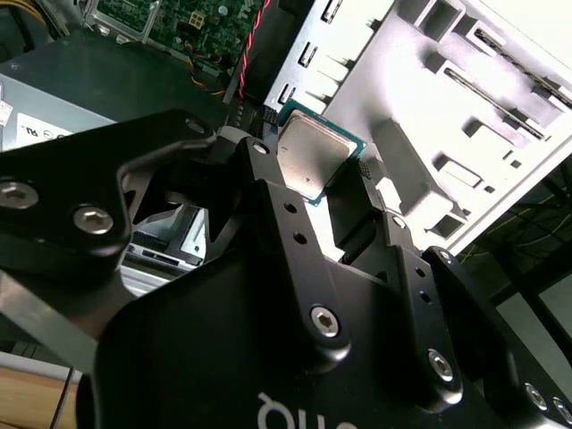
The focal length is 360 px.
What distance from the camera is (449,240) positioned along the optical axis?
47.8cm

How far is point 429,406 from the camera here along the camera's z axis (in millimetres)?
70

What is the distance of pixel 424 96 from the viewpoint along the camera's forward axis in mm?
353

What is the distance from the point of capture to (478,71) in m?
0.34

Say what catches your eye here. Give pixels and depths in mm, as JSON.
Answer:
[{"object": "cpu", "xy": [308, 152], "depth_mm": 151}]

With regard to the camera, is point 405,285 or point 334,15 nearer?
point 405,285

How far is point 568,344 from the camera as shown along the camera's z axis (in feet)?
3.71

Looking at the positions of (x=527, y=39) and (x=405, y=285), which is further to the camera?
(x=527, y=39)

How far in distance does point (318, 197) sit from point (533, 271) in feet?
6.09

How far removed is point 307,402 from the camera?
2.39 inches

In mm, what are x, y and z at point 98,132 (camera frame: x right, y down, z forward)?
(-45, -20, 86)

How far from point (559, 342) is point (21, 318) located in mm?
1513

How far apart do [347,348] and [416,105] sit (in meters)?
0.34

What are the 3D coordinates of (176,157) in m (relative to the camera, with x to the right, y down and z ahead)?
(-0.030, -0.016, 0.100)

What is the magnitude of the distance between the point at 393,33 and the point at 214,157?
0.28m

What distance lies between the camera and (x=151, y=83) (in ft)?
0.87

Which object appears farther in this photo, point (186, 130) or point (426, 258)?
point (426, 258)

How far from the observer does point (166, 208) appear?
0.11 m
